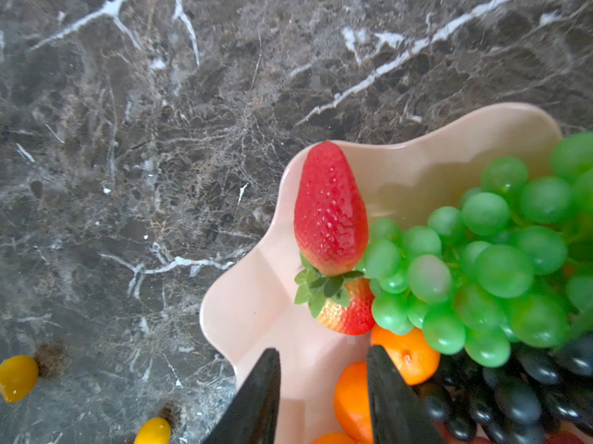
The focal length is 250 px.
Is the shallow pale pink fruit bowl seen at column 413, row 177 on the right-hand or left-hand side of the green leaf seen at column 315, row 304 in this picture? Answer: Right
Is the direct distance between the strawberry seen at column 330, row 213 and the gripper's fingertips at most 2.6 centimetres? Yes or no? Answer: No
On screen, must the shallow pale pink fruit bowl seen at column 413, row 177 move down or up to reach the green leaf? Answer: Down
